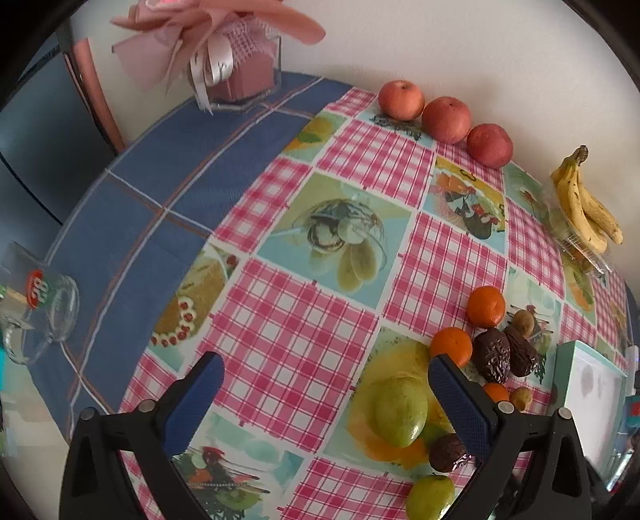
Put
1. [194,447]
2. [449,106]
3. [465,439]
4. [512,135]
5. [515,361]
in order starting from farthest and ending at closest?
[512,135], [449,106], [515,361], [194,447], [465,439]

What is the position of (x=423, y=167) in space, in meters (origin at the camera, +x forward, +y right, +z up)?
(0.262, 0.122, 0.140)

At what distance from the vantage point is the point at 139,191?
23.4cm

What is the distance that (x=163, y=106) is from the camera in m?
0.300

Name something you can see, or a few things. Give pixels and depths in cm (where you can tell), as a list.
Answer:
- glass vase (241,67)
- glass mug (38,307)
- green fruit (401,405): 14.3 cm

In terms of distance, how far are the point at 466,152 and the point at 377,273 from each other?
28.3cm

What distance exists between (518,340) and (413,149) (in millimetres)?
261

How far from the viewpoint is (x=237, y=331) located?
0.611 feet

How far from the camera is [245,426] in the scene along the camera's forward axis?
159mm

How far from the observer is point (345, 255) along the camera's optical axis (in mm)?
217

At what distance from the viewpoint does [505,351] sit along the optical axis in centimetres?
16.2

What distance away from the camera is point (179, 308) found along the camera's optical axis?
0.618 ft

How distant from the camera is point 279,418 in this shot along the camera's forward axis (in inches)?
6.44

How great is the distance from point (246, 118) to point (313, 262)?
25.8 centimetres

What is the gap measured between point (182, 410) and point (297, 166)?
255 millimetres

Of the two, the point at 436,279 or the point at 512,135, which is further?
the point at 512,135

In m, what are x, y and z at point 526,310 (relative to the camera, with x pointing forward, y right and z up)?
(0.189, 0.209, -0.030)

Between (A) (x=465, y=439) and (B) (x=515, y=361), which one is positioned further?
(B) (x=515, y=361)
